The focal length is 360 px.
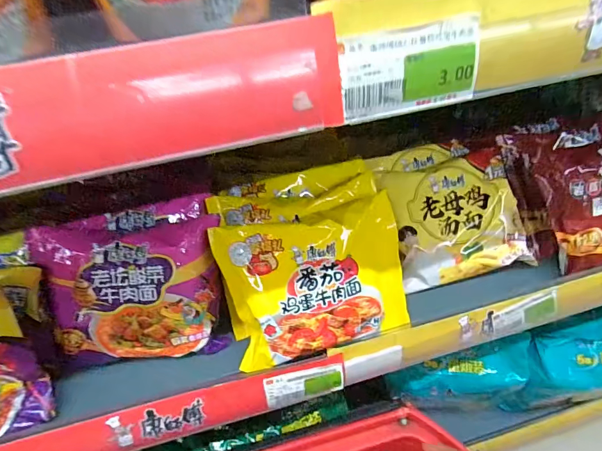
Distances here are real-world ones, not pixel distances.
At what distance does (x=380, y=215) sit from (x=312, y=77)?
0.215 meters

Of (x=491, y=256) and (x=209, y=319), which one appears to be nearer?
(x=209, y=319)

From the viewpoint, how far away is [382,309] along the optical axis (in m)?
0.376

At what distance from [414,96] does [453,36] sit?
0.105 feet

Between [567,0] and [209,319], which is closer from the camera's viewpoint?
[567,0]

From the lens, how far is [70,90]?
153mm

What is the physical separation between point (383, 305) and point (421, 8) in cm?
27.6

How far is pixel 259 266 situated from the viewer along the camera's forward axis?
0.334m

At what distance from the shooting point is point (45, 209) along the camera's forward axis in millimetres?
352

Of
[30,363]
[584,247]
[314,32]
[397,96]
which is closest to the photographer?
[314,32]

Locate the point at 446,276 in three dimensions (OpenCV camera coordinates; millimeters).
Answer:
(161, 57, 410)

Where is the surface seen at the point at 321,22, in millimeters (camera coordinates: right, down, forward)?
(9, -92, 168)

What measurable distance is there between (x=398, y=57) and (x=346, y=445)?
449mm

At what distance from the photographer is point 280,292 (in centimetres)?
33.5

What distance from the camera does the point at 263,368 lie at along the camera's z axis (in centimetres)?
35.1

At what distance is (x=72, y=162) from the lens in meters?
0.163

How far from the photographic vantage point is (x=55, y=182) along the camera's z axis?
16.0cm

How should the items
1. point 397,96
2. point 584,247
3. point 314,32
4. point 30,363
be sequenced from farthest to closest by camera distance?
point 584,247 → point 30,363 → point 397,96 → point 314,32

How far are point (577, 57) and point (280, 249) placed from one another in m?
0.242

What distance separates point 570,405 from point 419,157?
47.4cm

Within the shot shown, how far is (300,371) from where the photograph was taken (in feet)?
1.183

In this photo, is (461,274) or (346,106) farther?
(461,274)

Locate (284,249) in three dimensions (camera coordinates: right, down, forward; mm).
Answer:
(-16, 23, 336)
